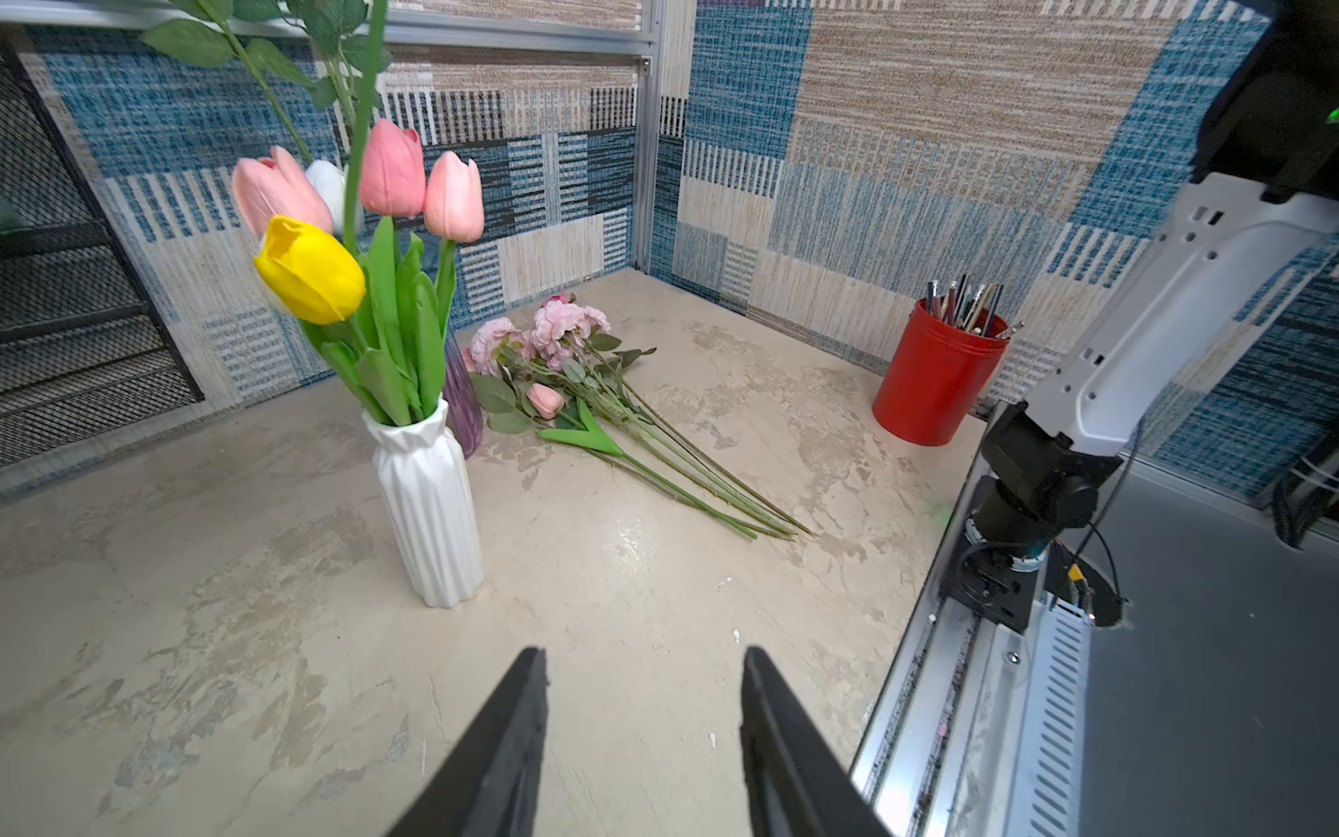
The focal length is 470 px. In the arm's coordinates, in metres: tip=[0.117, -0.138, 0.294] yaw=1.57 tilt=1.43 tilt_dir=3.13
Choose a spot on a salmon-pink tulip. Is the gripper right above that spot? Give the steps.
Salmon-pink tulip: at (453, 207)
Spot straight below the gripper: below the image
Error right in the image ≈ -0.108 m
Error up in the image ≈ 0.225 m
Image right, in the arm's axes = (cos(yaw), sin(yaw)) = (cos(1.57), sin(1.57)) = (0.001, 1.000)
Image up, in the arm's axes = (-sin(yaw), cos(yaw)) = (-1.000, 0.001)
Move = error right · image right + error up · image up = -0.108 · (0.001, 1.000) + 0.225 · (-1.000, 0.001) = (-0.225, -0.108) m
Goal = tip + move = (0.117, -0.138) + (-0.225, -0.108) = (-0.108, -0.246) m
Distance to move = √((-0.225)² + (-0.108)²) = 0.250 m
Lined up (within 0.02 m)? 0.250 ≥ 0.02, so no
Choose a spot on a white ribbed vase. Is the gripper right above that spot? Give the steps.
White ribbed vase: at (420, 460)
Spot straight below the gripper: below the image
Error right in the image ≈ -0.146 m
Error up in the image ≈ 0.191 m
Image right, in the arm's axes = (cos(yaw), sin(yaw)) = (cos(1.57), sin(1.57)) = (0.001, 1.000)
Image up, in the arm's axes = (-sin(yaw), cos(yaw)) = (-1.000, 0.001)
Move = error right · image right + error up · image up = -0.146 · (0.001, 1.000) + 0.191 · (-1.000, 0.001) = (-0.191, -0.146) m
Goal = tip + move = (0.117, -0.138) + (-0.191, -0.146) = (-0.074, -0.284) m
Distance to move = √((-0.191)² + (-0.146)²) = 0.240 m
Lined up (within 0.02 m)? 0.240 ≥ 0.02, so no
